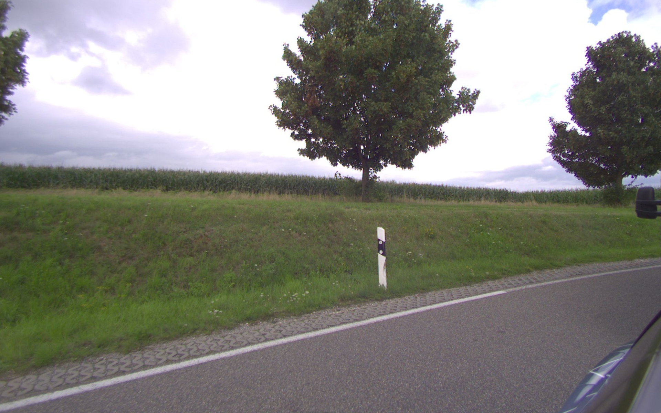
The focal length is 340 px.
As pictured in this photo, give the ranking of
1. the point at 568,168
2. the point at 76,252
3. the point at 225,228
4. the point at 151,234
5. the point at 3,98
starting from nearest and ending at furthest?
1. the point at 76,252
2. the point at 151,234
3. the point at 225,228
4. the point at 3,98
5. the point at 568,168

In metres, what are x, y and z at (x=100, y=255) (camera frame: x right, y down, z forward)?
(-3.86, 0.87, 5.84)

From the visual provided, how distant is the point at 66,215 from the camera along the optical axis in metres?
6.35

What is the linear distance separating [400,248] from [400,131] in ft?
23.7

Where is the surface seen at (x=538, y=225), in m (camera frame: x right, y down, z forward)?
(7.20, 0.76, 11.57)

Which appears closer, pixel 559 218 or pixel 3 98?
pixel 559 218

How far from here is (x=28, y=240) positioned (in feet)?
18.3

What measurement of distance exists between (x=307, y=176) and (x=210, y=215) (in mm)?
20556

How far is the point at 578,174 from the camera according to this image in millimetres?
24148

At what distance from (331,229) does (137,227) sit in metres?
4.23

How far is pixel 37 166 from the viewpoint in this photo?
23.9 m

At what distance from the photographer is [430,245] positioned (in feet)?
30.2

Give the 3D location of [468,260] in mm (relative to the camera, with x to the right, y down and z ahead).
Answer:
(3518, 1369, 8425)

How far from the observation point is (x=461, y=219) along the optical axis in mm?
10683

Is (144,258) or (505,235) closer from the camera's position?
(144,258)

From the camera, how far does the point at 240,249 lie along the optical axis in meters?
7.10

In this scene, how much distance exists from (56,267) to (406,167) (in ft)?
58.4

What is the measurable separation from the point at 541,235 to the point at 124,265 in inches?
457

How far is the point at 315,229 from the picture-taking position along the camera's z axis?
834 cm

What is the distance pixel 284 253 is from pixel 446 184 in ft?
94.5

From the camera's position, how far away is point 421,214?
1037cm

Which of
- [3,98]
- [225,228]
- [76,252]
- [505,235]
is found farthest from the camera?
[3,98]

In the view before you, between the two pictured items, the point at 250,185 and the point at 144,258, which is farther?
the point at 250,185
